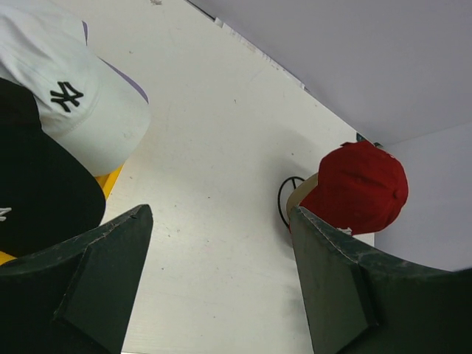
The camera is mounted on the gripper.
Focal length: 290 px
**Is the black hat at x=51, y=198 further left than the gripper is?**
Yep.

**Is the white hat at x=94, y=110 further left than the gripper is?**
Yep.

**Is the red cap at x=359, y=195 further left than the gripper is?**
Nope.

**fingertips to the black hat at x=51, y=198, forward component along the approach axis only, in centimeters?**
~11.3 centimeters.

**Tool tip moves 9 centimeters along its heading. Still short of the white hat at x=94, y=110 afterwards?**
Yep.

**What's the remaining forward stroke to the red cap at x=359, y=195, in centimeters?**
~23.1 centimeters.

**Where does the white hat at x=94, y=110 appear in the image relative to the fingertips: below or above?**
Above.

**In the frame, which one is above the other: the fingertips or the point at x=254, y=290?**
The fingertips.

